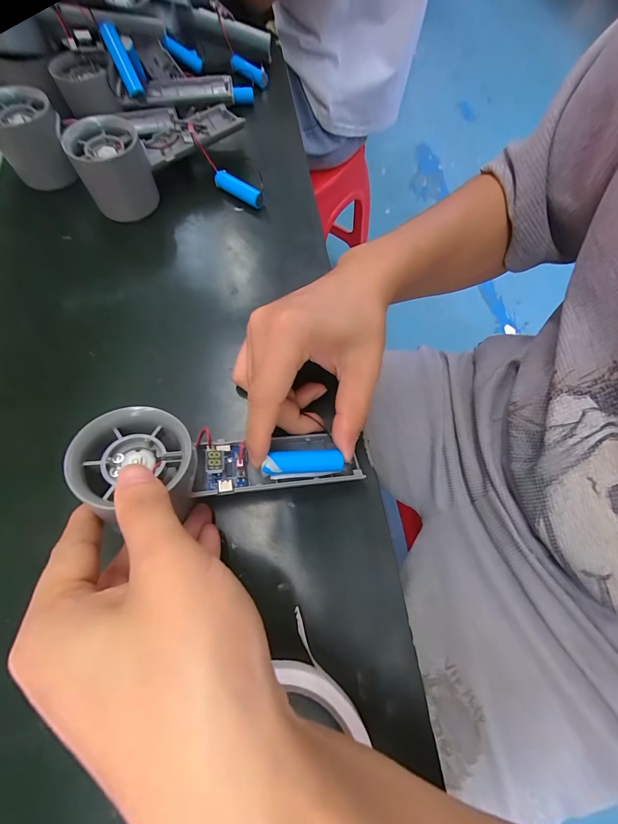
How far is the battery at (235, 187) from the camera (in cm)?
31.8
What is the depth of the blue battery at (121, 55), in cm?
31.1
